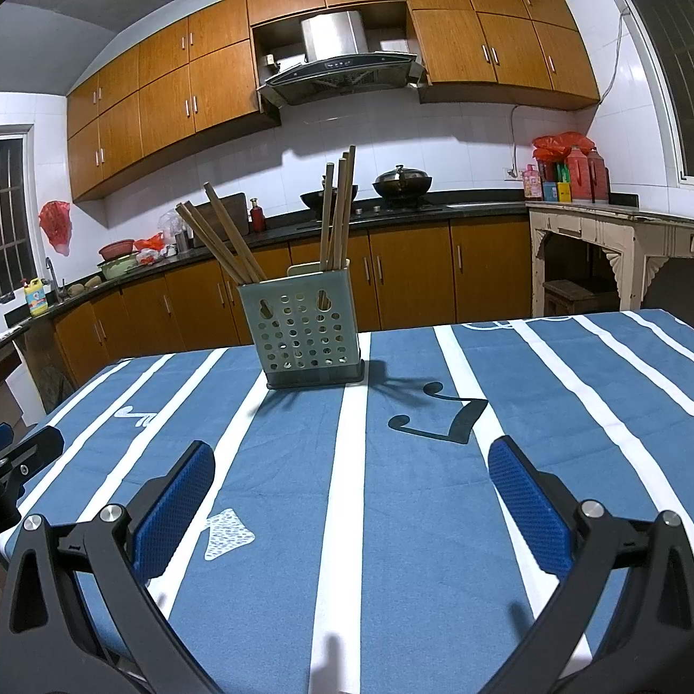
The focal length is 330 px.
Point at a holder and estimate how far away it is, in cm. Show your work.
Pixel: (306, 345)
Edge pixels: (292, 266), (309, 386)
Size in the image = √((309 - 292)² + (386 - 266)²) = 121 px
Physical size ≈ 15.7 cm
Depth = focal length · physical size / size in the image = 330 · 15.7 / 121 = 42.8 cm
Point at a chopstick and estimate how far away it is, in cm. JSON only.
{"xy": [253, 268], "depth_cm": 35.9}
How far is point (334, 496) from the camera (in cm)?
24.7
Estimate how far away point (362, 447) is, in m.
0.299
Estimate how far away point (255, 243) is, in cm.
149.9
